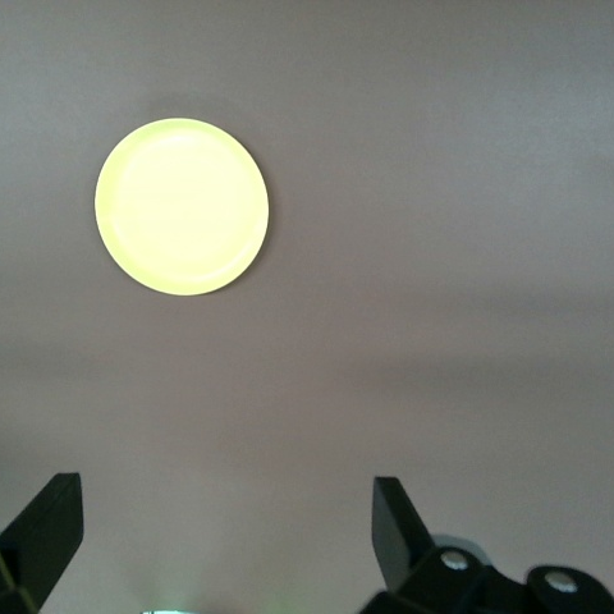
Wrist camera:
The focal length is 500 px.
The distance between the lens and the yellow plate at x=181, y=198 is 21.1 in.
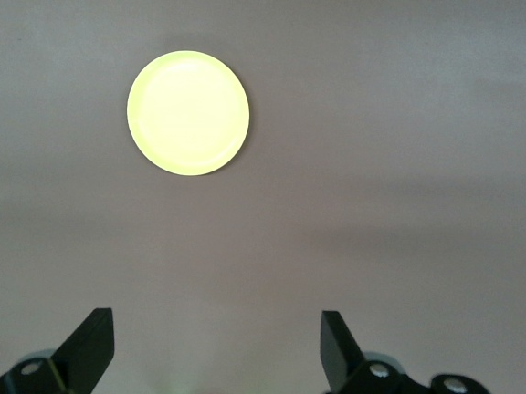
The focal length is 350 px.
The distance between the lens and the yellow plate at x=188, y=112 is 21.4 in.
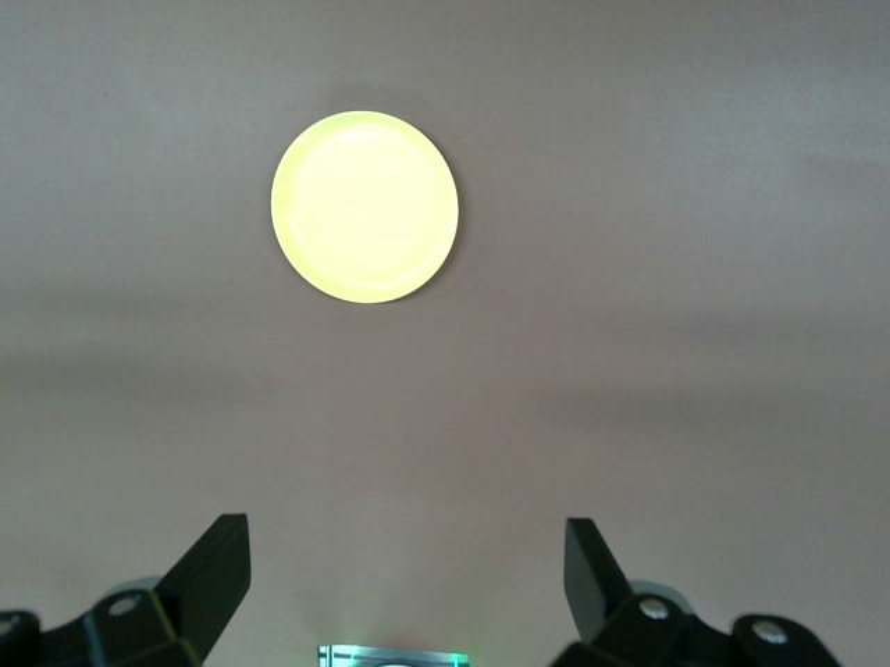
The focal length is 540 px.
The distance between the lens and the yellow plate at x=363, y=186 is 21.1 in.
